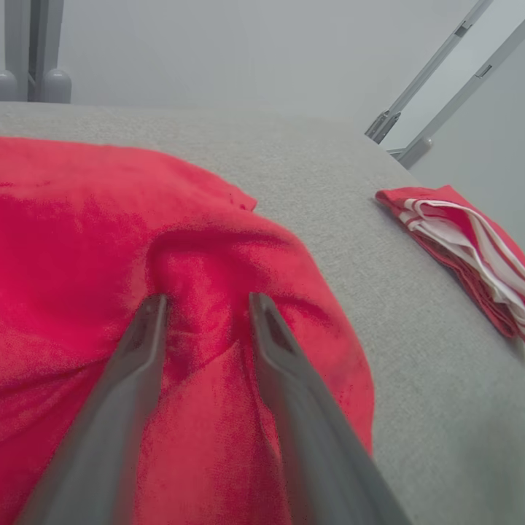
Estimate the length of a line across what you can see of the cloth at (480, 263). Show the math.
Physical size ≈ 5.1 cm
Edge pixels: (461, 282), (510, 237)
Size in the image = sqrt((510 - 461)^2 + (282 - 237)^2) = 67 px
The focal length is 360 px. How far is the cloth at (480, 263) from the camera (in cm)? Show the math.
Depth = focal length * physical size / size in the image = 360 * 5.1 / 67 = 27.4 cm
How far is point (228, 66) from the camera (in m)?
0.65
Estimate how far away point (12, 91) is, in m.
0.48
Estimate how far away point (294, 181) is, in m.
0.30
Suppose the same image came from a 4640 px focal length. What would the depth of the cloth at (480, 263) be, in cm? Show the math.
Depth = focal length * physical size / size in the image = 4640 * 5.1 / 67 = 353.2 cm
